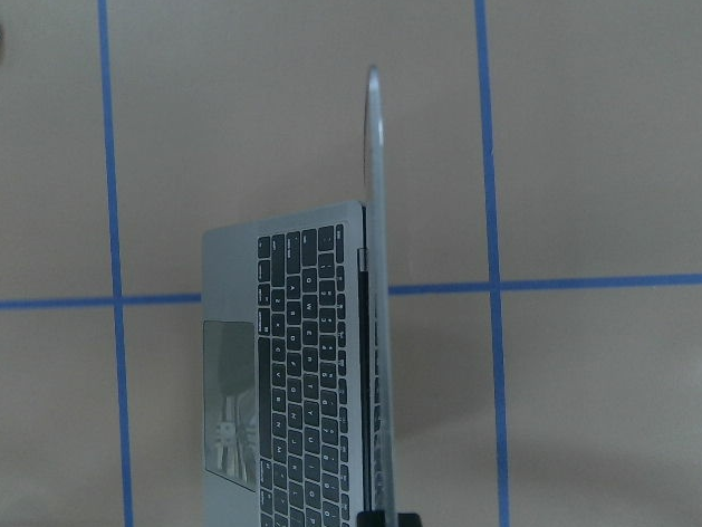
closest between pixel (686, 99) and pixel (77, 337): pixel (686, 99)
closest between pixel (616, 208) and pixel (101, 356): pixel (616, 208)
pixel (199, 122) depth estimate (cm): 52.6
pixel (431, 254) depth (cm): 48.4
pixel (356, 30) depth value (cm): 49.7
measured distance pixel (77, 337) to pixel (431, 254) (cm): 38.2
